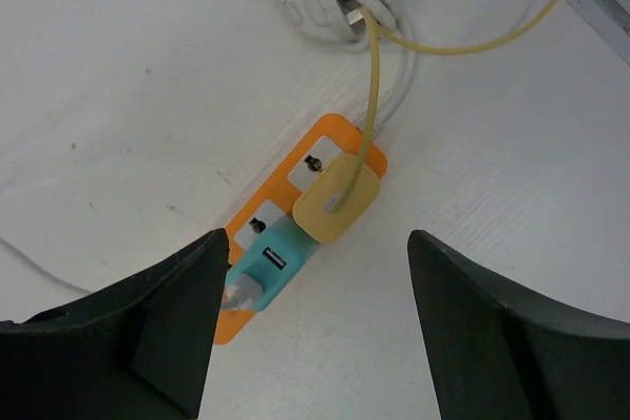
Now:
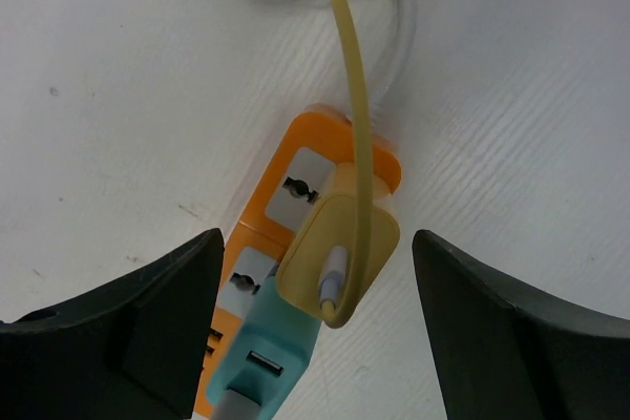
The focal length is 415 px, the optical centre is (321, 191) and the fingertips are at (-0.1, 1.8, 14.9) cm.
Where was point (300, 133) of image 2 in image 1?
[324, 126]
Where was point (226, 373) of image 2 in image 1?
[245, 262]
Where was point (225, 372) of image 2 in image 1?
[244, 262]
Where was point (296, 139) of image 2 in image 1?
[320, 130]
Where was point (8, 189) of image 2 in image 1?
[91, 136]
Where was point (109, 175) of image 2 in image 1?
[171, 140]
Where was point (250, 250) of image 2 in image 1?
[269, 202]
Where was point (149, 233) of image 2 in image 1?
[189, 189]
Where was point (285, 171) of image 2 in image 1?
[307, 150]
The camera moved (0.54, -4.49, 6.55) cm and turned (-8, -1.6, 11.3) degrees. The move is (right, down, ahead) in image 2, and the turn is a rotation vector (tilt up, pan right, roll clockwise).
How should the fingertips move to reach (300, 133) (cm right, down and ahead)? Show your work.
Match in image 1: (324, 126)
Lens distortion: small
Without the rotation = (324, 126) rotated by (8, 1.6, -11.3) degrees = (317, 65)
Parallax in y = 65 - 133 = -68 px
Pixels from centre = 65 - 191 = -126 px
Depth = (focal length · move down - pixels from centre · move ahead) / parallax = (415 · (-4.49) - (-126) · 6.55) / (-68) = (-1863.35 - (-825.3)) / (-68) = -1038.05 / (-68) = 15.3 cm
Right of the camera = (x - centre x) · depth / focal length = (300 - 321) · 15.3 / 415 = -0.8 cm
Down from the camera = (y - centre y) · depth / focal length = (133 - 191) · 15.3 / 415 = -2.1 cm
From the fingertips = (right, down, depth) - fingertips = (-0.8, -2.1, 15.3) - (-0.1, 1.8, 14.9) = (-0.7, -3.9, 0.4) cm
Between the fingers? no
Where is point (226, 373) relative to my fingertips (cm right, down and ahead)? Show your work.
Match in image 1: (245, 262)
Lens distortion: small
Without the rotation = (245, 262) rotated by (8, 1.6, -11.3) degrees = (267, 216)
Parallax in y = 216 - 373 = -157 px
Pixels from centre = 216 - 191 = 25 px
Depth = (focal length · move down - pixels from centre · move ahead) / parallax = (415 · (-4.49) - 25 · 6.55) / (-157) = (-1863.35 - 163.75) / (-157) = -2027.1 / (-157) = 12.9 cm
Right of the camera = (x - centre x) · depth / focal length = (226 - 321) · 12.9 / 415 = -3.0 cm
Down from the camera = (y - centre y) · depth / focal length = (373 - 191) · 12.9 / 415 = 5.7 cm
From the fingertips = (right, down, depth) - fingertips = (-3.0, 5.7, 12.9) - (-0.1, 1.8, 14.9) = (-2.9, 3.9, -2.0) cm
Between the fingers? maybe
